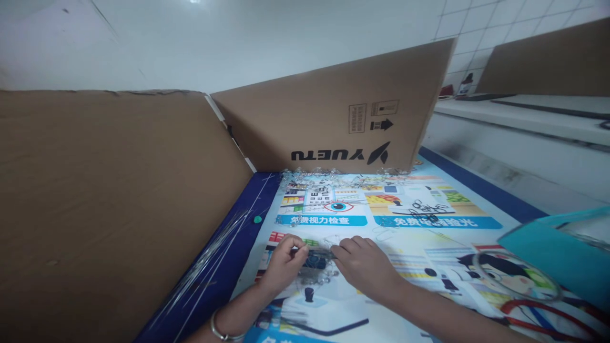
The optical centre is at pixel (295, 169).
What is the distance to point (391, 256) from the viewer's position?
310 millimetres

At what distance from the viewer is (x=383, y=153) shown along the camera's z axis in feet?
1.677

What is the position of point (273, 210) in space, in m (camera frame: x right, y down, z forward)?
(-0.072, 0.175, 0.489)

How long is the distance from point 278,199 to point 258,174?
276 mm

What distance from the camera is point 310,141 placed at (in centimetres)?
55.9

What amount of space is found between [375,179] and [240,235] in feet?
1.583

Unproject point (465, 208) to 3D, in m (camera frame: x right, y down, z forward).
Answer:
(0.431, 0.131, 0.381)

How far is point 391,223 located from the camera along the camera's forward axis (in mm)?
377

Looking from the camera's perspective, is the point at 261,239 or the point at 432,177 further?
the point at 432,177

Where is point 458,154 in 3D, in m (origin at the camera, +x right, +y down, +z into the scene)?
(0.683, -0.087, 0.631)

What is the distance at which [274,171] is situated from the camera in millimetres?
754

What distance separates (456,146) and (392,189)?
0.447 m

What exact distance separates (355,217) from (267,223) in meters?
0.252

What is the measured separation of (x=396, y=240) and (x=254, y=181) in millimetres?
569

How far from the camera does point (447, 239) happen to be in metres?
0.320

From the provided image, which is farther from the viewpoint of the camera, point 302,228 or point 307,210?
point 307,210

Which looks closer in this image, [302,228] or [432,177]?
[302,228]

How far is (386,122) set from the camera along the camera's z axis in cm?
44.3

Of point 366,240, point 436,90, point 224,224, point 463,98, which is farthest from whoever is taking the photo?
point 463,98

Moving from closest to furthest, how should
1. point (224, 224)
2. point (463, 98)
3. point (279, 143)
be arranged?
point (224, 224), point (279, 143), point (463, 98)

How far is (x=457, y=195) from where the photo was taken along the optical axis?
0.426m

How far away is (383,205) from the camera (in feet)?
1.428

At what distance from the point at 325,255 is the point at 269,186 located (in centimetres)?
40.7
